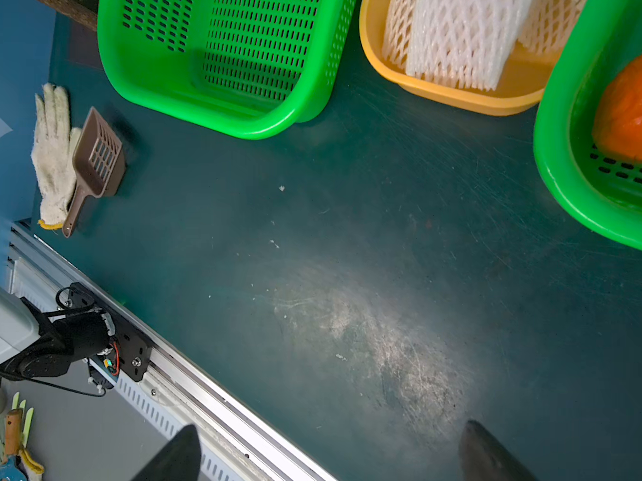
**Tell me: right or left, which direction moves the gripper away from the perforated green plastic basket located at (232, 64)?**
right

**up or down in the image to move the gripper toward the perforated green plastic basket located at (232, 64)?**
up

